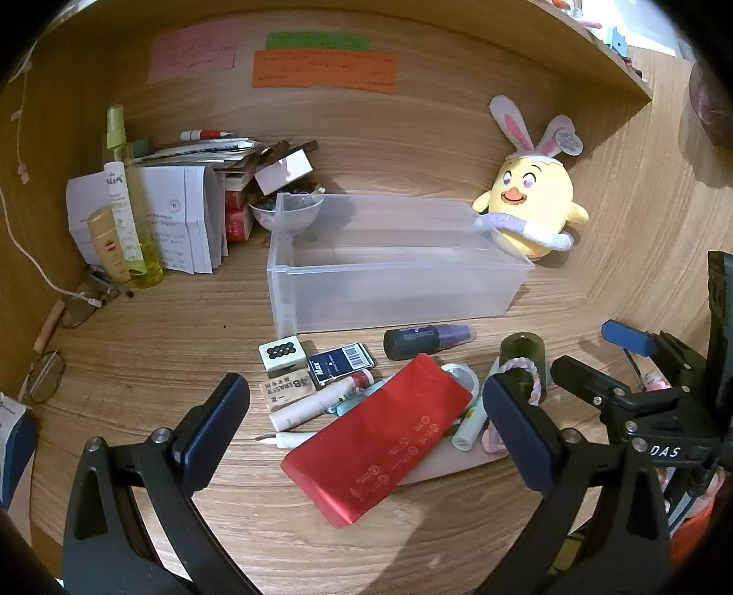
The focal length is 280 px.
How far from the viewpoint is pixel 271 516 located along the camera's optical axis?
128mm

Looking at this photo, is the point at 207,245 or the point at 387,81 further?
the point at 387,81

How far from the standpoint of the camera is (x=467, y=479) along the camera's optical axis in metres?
0.159

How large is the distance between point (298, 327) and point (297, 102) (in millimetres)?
321

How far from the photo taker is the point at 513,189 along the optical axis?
1.214 ft

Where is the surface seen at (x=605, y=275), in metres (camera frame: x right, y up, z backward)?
(0.378, 0.033, -0.325)

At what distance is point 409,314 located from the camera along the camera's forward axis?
264 millimetres

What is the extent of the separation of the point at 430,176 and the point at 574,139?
278 millimetres

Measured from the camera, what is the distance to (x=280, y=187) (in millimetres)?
337

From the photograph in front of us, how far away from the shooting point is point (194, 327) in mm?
237

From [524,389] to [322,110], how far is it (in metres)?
0.417

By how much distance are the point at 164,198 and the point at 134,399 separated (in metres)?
0.206

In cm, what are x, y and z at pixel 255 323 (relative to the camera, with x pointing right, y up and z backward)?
(-10.6, -2.6, -25.4)

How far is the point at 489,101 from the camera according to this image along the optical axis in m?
0.359

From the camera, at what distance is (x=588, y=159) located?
320 millimetres

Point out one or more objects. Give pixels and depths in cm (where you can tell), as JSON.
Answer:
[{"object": "bowl", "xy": [287, 213]}, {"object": "blue card", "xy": [341, 362], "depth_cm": 22.5}, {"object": "clear plastic bin", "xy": [394, 279]}, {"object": "dark purple-capped bottle", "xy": [426, 341], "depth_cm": 23.3}, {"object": "green glass bottle", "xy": [522, 351]}, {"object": "red pouch", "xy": [376, 440], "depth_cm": 15.4}]

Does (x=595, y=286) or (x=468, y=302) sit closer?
(x=468, y=302)
